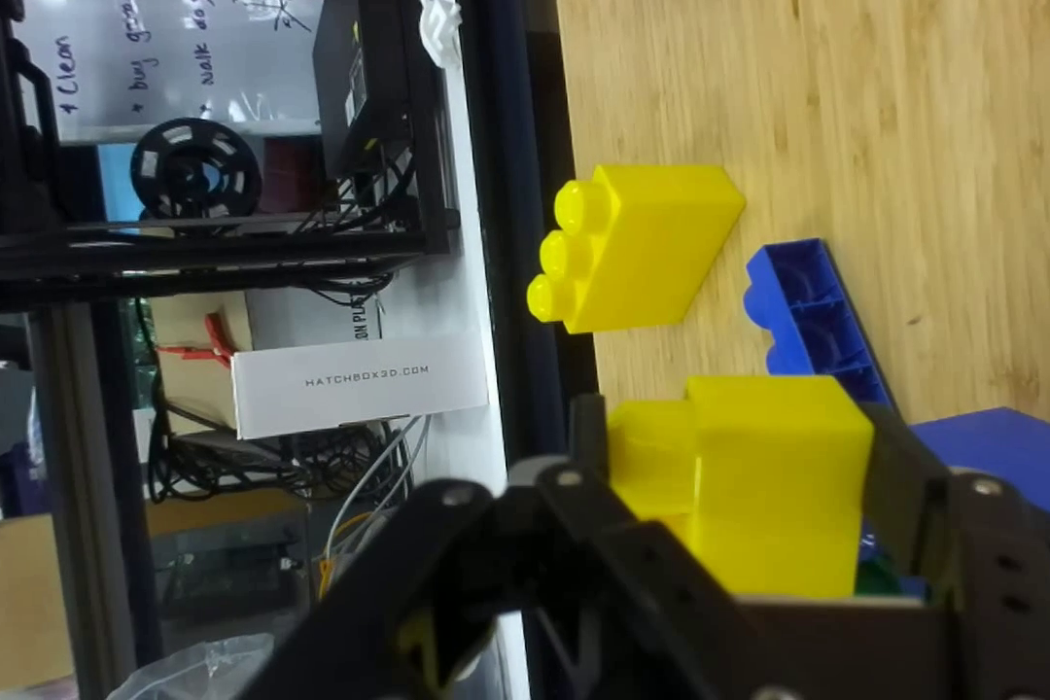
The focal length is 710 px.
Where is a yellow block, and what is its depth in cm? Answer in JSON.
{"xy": [646, 217], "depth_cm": 36.6}
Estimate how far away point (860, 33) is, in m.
0.307
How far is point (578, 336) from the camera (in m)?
0.666
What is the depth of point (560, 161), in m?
0.692
